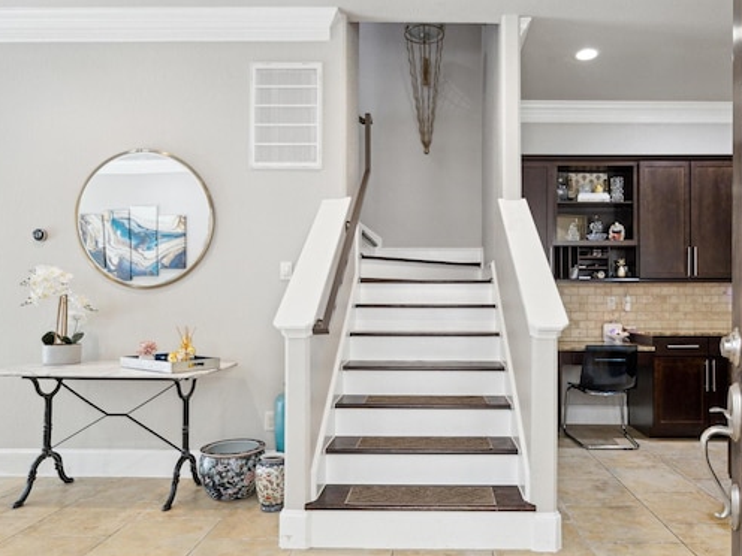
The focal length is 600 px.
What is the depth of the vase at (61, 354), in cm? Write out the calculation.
Opposite edges: (41, 355), (81, 354)
Real size ≈ 23.1 cm
Apparent size = √((81 − 41)² + (355 − 354)²) = 40 px
Depth = focal length × real size ÷ apparent size = 600 × 23.1 ÷ 40 = 346.5 cm
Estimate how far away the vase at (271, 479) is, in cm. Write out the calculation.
Opposite edges: (270, 453), (270, 512)
Real size ≈ 31.0 cm
Apparent size = 512 − 453 = 59 px
Depth = focal length × real size ÷ apparent size = 600 × 31.0 ÷ 59 = 315.3 cm
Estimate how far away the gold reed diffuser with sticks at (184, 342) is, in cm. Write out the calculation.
Opposite edges: (188, 327), (176, 362)
Real size ≈ 21.9 cm
Apparent size = √((188 − 176)² + (362 − 327)²) = 37 px
Depth = focal length × real size ÷ apparent size = 600 × 21.9 ÷ 37 = 355.1 cm
